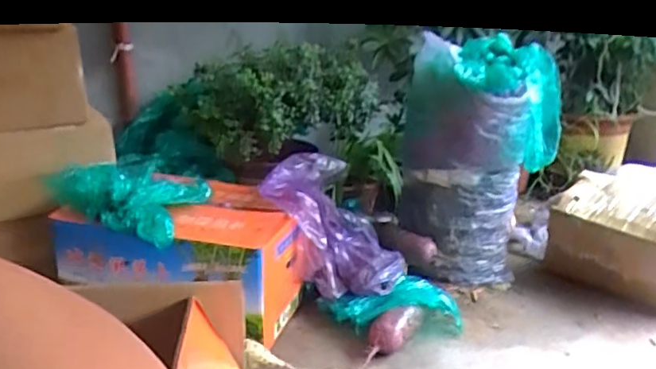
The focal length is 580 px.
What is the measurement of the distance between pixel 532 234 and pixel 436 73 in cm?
62.0

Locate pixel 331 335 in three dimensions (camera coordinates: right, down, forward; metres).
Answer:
(0.007, 0.319, 1.219)

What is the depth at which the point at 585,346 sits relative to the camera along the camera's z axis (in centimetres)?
115.8

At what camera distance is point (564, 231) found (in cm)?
131.0

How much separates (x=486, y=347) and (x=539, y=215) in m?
0.686

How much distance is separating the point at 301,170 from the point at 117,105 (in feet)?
3.724

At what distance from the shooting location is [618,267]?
129.5 centimetres

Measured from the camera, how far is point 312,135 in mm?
1579

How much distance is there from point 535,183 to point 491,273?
0.520 meters

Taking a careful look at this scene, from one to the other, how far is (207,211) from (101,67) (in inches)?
35.67

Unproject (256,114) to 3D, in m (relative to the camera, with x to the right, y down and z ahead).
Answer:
(-0.172, -0.169, 1.386)

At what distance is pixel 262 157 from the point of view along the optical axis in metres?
1.578

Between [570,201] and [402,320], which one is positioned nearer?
[402,320]

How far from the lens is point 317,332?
48.70 inches

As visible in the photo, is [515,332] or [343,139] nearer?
[515,332]

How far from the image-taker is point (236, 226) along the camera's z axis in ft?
3.866

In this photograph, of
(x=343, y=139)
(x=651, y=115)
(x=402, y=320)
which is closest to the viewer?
(x=402, y=320)

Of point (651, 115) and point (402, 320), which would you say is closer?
point (402, 320)

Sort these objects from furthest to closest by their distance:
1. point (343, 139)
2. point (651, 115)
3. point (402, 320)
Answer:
point (651, 115) → point (343, 139) → point (402, 320)

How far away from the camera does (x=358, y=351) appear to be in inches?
43.58

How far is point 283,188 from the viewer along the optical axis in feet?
4.014

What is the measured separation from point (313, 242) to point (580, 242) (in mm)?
609

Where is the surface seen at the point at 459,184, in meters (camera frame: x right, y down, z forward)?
(0.284, -0.001, 1.240)
